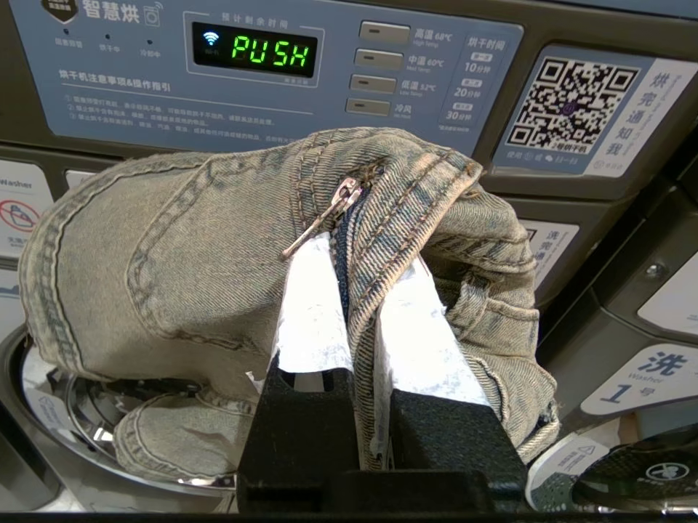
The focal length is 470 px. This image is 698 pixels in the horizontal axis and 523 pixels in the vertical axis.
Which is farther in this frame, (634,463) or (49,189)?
(634,463)

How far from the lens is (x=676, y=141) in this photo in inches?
13.48

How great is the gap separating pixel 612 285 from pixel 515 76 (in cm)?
27.9

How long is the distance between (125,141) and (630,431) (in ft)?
2.166

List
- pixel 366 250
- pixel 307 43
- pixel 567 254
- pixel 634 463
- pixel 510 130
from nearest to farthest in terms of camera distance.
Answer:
pixel 366 250, pixel 307 43, pixel 510 130, pixel 567 254, pixel 634 463

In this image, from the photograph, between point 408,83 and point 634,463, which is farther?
point 634,463

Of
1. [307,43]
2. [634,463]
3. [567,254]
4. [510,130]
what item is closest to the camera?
[307,43]

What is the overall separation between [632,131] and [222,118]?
10.62 inches

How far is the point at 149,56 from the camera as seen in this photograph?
257 millimetres

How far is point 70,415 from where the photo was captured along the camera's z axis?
1.932ft

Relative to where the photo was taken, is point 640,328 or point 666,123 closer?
point 666,123

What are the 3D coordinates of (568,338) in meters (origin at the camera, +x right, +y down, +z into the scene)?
(0.240, 0.084, 0.535)

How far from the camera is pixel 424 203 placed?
0.377ft

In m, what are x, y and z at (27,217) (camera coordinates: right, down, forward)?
(-0.251, -0.035, 0.348)

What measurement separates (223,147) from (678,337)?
18.01 inches

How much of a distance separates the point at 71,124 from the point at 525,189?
316 millimetres

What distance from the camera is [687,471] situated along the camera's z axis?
2.346 ft

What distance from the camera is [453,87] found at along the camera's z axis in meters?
0.282

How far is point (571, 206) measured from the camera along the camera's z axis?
14.71 inches

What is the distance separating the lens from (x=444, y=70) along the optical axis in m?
0.274

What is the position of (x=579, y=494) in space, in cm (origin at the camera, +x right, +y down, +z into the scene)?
(37.1, 37.5, 78.1)

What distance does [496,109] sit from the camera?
0.301m

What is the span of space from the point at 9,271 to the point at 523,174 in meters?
0.435
